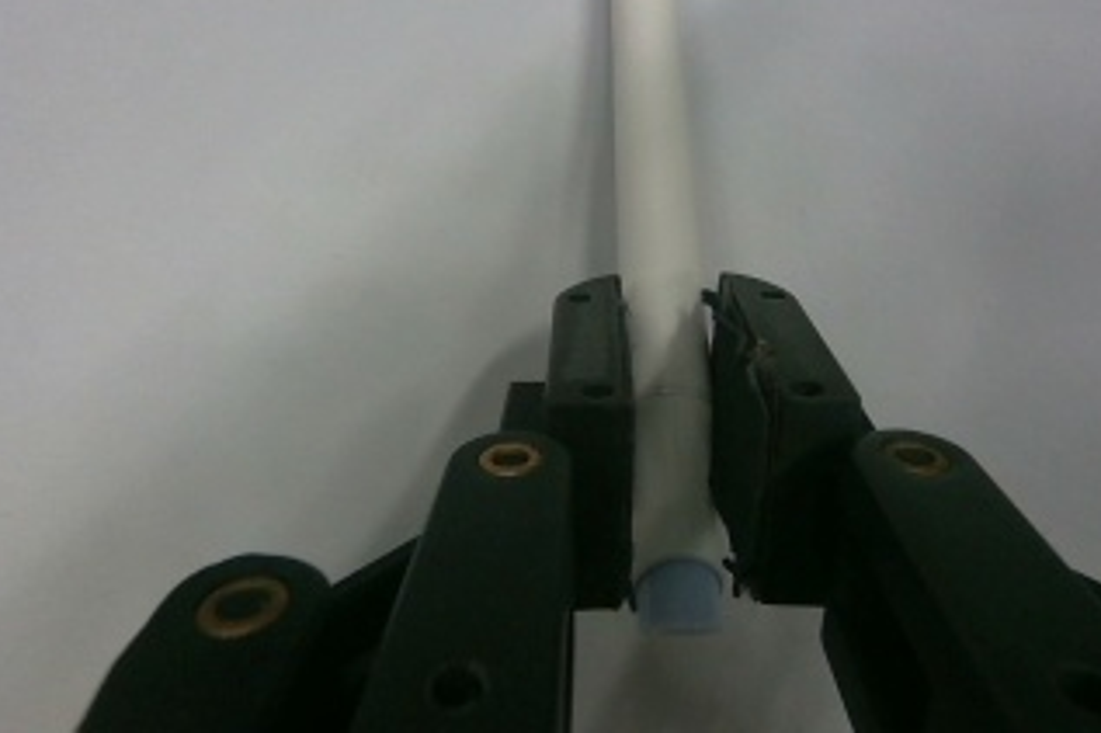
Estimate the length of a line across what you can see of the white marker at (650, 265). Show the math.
True size ≈ 1.0 cm
Endpoints: (619, 267), (699, 264)
Size in pixels = √((699 - 619)² + (267 - 264)²) = 80 px
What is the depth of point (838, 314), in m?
0.125
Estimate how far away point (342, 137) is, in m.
0.137
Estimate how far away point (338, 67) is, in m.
0.144
